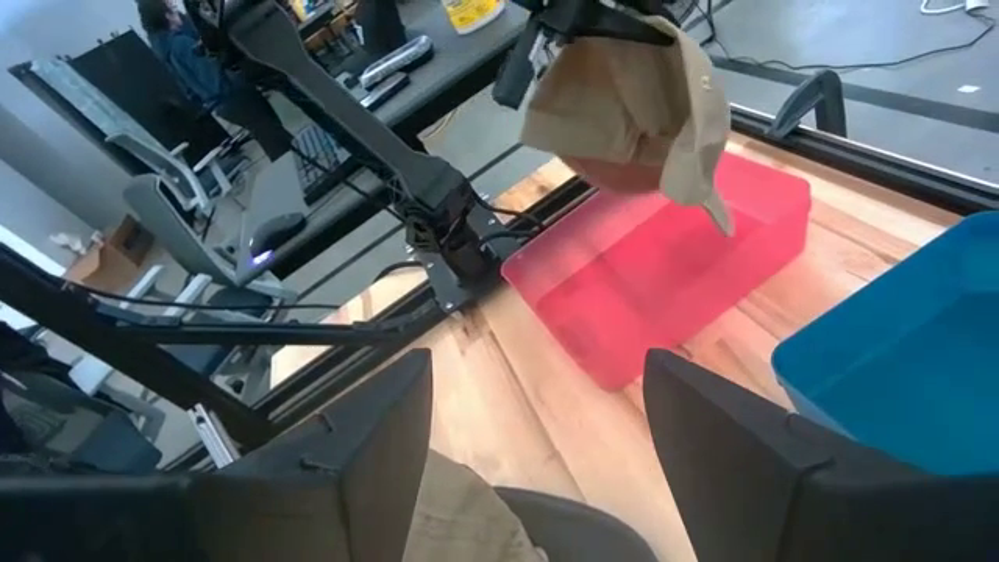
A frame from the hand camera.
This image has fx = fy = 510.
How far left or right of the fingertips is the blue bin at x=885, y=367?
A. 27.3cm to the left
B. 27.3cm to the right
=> B.
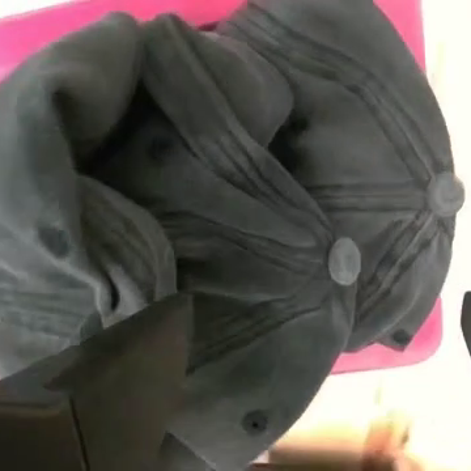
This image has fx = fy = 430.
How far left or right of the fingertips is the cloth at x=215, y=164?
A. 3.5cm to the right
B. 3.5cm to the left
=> B.
